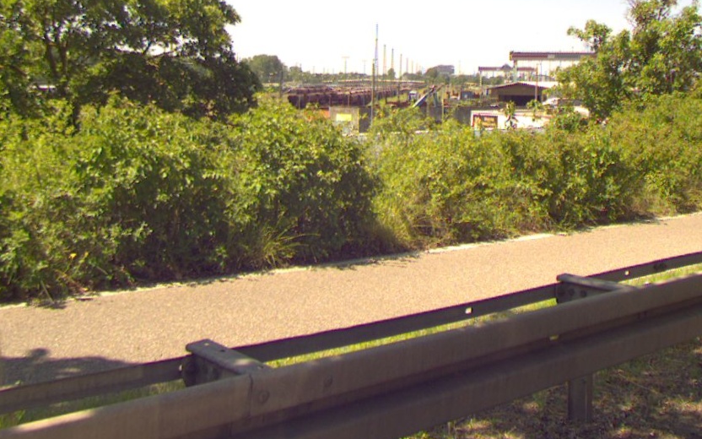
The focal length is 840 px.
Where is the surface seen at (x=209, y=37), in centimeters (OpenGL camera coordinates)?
(-225, 278, -1303)

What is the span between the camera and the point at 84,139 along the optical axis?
6.51m

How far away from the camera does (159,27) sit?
1263 cm

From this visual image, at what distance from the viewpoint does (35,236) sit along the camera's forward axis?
20.0 ft

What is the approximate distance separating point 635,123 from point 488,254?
7.22 metres

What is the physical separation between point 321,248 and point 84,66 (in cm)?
772

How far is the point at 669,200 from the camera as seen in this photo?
40.0 feet

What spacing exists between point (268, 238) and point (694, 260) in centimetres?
424

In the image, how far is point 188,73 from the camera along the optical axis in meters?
13.3

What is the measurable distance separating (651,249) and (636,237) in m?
0.68

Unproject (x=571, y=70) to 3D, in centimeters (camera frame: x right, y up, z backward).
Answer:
(502, 327, -1903)

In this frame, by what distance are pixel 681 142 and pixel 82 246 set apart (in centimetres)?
1040

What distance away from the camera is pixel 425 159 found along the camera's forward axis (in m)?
9.24

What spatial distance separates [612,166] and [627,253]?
2864mm

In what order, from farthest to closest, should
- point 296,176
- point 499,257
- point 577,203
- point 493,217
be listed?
point 577,203
point 493,217
point 499,257
point 296,176

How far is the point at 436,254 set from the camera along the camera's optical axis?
316 inches

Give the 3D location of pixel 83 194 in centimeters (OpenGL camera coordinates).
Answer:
(-202, 18, -627)

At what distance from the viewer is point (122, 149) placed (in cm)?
657

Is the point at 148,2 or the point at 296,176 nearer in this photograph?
the point at 296,176

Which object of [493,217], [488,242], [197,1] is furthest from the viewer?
[197,1]

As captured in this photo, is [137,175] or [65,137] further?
[65,137]

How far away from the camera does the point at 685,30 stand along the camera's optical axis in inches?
696

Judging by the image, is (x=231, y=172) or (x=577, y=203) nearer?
(x=231, y=172)
